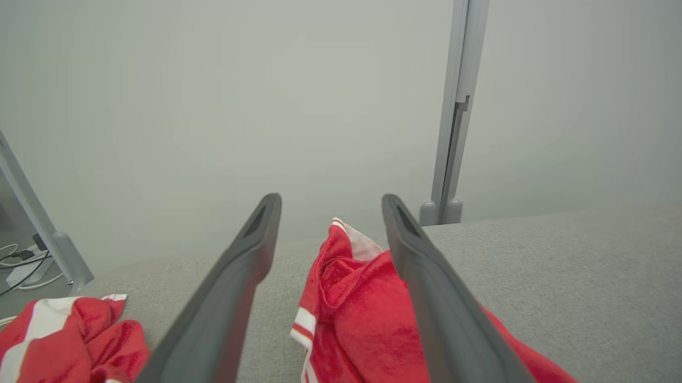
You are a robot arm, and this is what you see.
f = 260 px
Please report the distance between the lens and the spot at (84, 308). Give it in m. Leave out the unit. 0.244
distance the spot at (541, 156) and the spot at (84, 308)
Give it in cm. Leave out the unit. 85.9
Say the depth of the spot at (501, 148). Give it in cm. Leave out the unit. 61.6
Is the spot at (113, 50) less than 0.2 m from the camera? no
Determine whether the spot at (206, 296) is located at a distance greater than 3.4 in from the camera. no
